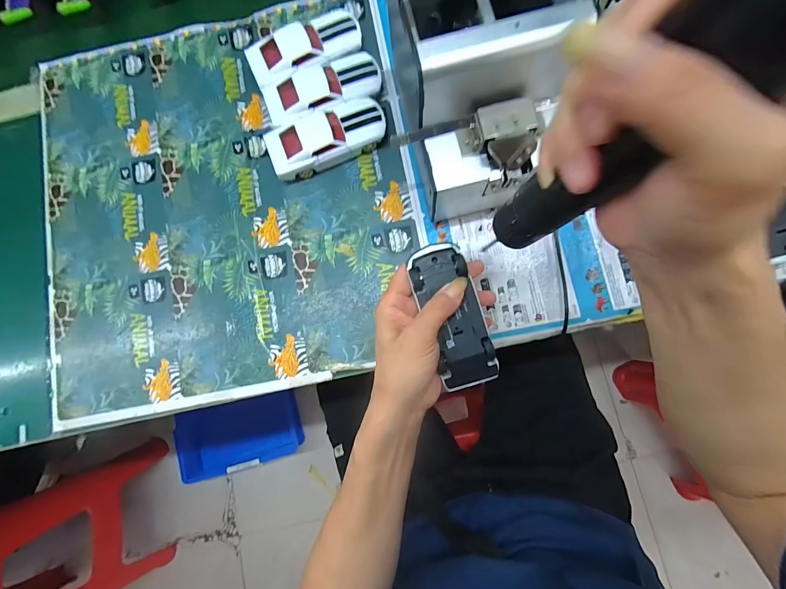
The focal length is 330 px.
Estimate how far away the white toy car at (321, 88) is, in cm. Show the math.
Edge pixels: (265, 103), (379, 68)
Real size ≈ 13.3 cm
Apparent size = √((379 - 265)² + (103 - 68)²) = 119 px
Depth = focal length · real size / apparent size = 330 · 13.3 / 119 = 36.9 cm
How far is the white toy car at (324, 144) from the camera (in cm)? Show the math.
Edge pixels: (270, 160), (383, 111)
Real size ≈ 13.4 cm
Apparent size = √((383 - 270)² + (160 - 111)²) = 123 px
Depth = focal length · real size / apparent size = 330 · 13.4 / 123 = 36.0 cm
